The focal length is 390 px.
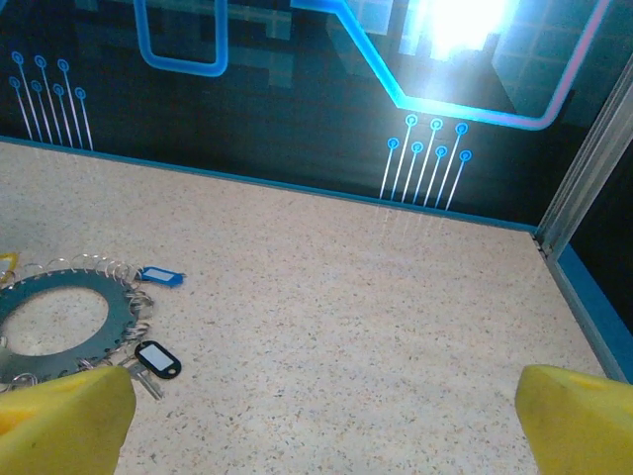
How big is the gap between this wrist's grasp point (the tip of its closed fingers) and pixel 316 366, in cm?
26.9

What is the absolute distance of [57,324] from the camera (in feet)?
1.165

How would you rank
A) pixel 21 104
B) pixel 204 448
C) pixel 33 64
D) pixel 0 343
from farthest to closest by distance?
1. pixel 21 104
2. pixel 33 64
3. pixel 0 343
4. pixel 204 448

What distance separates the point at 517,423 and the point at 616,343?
0.191m

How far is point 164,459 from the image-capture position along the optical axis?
0.272 metres

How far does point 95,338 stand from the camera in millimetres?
344

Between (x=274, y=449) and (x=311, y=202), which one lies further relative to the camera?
(x=311, y=202)

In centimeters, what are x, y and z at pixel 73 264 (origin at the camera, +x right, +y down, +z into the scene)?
(-26.7, 2.5, 41.9)

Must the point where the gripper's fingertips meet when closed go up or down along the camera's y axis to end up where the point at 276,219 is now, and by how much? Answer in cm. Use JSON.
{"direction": "up", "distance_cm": 6.5}

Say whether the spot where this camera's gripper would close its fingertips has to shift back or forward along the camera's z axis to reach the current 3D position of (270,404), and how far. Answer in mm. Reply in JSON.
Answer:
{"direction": "forward", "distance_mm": 223}

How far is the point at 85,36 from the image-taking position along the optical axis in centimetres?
55.9

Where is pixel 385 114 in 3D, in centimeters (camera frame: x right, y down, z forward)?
(9.8, -18.6, 56.4)

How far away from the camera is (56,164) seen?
589mm

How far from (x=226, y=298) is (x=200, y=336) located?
0.055 metres

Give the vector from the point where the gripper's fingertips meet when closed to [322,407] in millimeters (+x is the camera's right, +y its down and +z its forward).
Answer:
(3, 103, 227)

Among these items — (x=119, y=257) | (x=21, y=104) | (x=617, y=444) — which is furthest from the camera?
(x=21, y=104)

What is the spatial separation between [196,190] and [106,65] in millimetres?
236

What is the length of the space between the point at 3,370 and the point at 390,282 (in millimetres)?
374

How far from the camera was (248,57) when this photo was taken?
1.793ft

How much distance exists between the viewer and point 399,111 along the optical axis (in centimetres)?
56.0

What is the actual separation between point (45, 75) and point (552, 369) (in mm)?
762

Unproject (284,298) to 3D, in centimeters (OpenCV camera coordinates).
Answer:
(-3.6, 6.1, 41.6)

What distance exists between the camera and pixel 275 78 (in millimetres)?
557

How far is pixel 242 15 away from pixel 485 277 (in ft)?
1.540

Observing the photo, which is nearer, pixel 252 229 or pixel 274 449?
pixel 274 449

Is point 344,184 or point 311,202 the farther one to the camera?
point 344,184

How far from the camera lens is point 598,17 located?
1.517 feet
